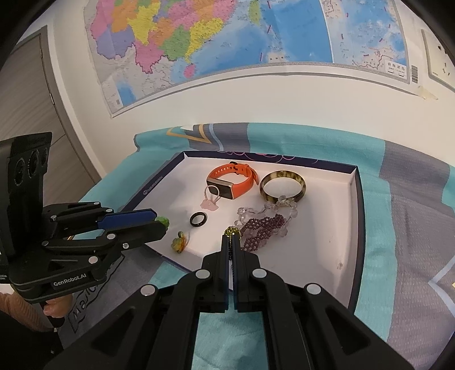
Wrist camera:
- Can you work out the 3D position of the orange watch relative to the camera? Please use x right, y up, z forward and give the numbers in inches.
= 0.1, 0.3, 8.7
- Hey, could you tell me where the small green charm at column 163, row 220 sits relative to the gripper camera? Give me x, y, z in inches, with the axes defined as x right, y up, z forward.
= -2.3, -0.8, 6.0
